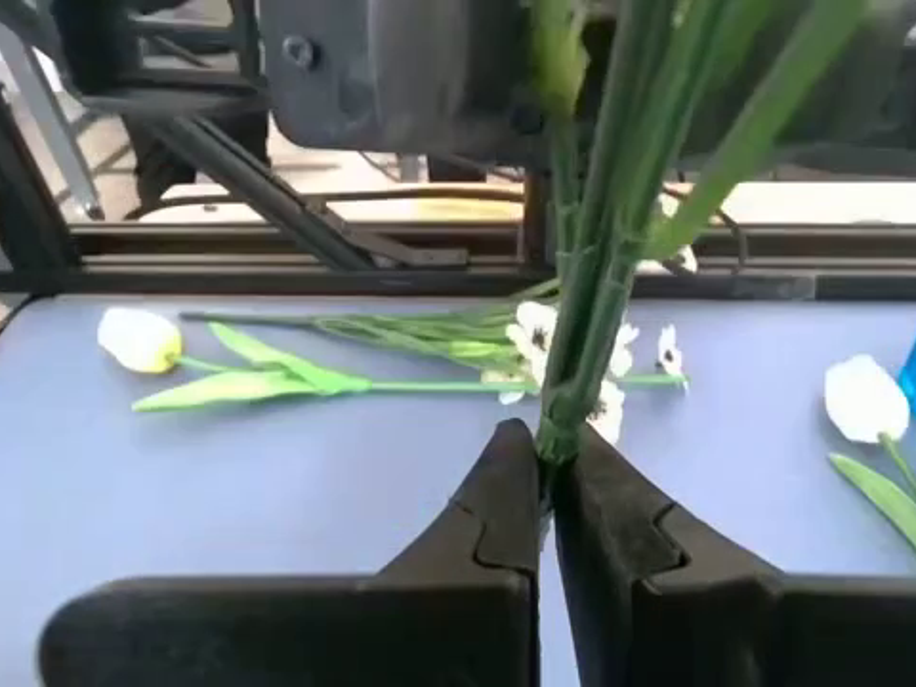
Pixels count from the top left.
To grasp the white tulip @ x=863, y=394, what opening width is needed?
33 mm

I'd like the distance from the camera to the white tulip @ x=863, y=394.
291 mm

